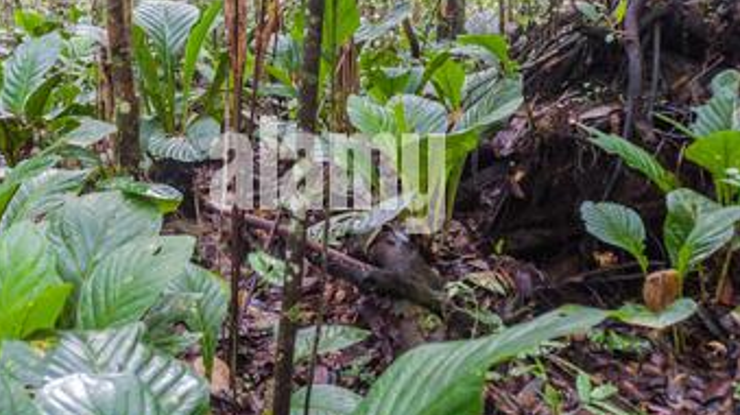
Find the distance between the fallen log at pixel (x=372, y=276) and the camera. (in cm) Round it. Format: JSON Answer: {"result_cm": 368}
